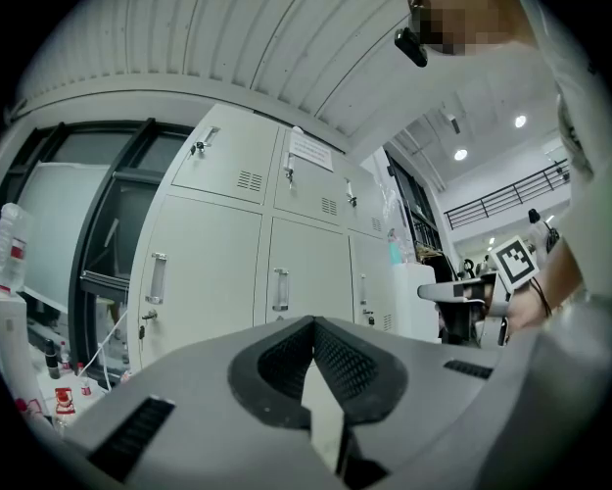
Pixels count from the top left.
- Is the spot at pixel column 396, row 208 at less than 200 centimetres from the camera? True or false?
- true
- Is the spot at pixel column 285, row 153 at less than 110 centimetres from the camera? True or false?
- true
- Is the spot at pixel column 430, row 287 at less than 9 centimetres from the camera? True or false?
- false
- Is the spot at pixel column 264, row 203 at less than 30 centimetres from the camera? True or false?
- false
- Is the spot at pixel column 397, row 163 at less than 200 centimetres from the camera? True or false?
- false
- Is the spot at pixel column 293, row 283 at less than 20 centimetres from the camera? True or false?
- false
